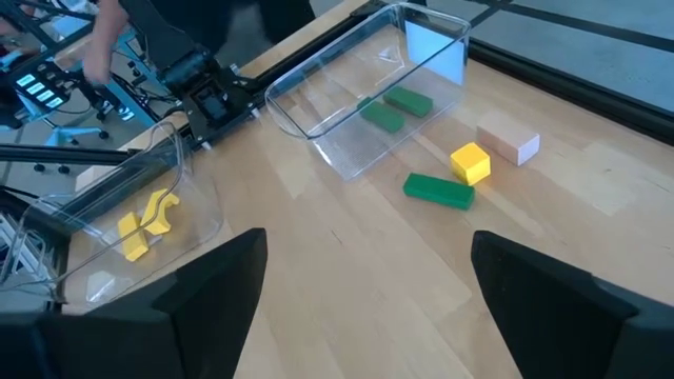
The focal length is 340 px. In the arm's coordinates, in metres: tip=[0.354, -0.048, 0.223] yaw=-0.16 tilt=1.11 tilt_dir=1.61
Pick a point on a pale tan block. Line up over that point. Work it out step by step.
Pale tan block: pixel (509, 145)
Going straight down, the gripper lands: below the image
Gap right in the image ~ 0.108 m
Gap up in the image ~ 0.211 m
Image right, in the arm's axes = (cos(yaw), sin(yaw)) = (cos(-0.16), sin(-0.16)) = (0.987, -0.159)
Image up, in the arm's axes = (-sin(yaw), cos(yaw)) = (0.159, 0.987)
Move = gap right * image right + gap up * image up = 0.108 * (0.987, -0.159) + 0.211 * (0.159, 0.987) = (0.140, 0.191) m
Goal = tip + move = (0.354, -0.048) + (0.140, 0.191) = (0.494, 0.143) m
Distance to move = sqrt(0.140**2 + 0.191**2) = 0.237 m
Already lined up (within 0.02 m)? 0.237 >= 0.02, so no
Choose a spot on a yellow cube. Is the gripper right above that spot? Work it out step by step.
Yellow cube: pixel (471, 163)
Going straight down, the gripper lands: below the image
Gap right in the image ~ 0.066 m
Gap up in the image ~ 0.196 m
Image right, in the arm's axes = (cos(yaw), sin(yaw)) = (cos(-0.16), sin(-0.16)) = (0.987, -0.159)
Image up, in the arm's axes = (-sin(yaw), cos(yaw)) = (0.159, 0.987)
Move = gap right * image right + gap up * image up = 0.066 * (0.987, -0.159) + 0.196 * (0.159, 0.987) = (0.096, 0.183) m
Goal = tip + move = (0.354, -0.048) + (0.096, 0.183) = (0.450, 0.135) m
Distance to move = sqrt(0.096**2 + 0.183**2) = 0.207 m
Lined up (within 0.02 m)? 0.207 >= 0.02, so no
